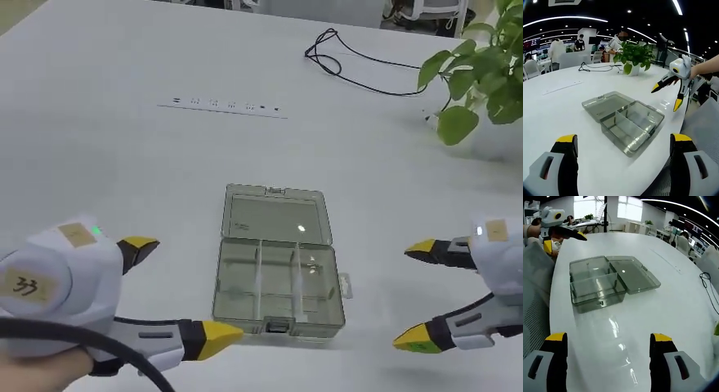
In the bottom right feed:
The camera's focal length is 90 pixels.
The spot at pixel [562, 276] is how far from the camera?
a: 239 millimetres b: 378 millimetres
a: 239 millimetres
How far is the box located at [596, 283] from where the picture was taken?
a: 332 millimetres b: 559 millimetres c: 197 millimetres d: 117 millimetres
c: 197 millimetres
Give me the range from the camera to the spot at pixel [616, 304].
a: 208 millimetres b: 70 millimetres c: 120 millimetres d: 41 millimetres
a: 208 millimetres
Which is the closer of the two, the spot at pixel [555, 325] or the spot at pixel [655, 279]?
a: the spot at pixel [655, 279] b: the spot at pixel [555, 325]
b: the spot at pixel [555, 325]
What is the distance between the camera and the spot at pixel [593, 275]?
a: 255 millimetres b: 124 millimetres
a: 255 millimetres
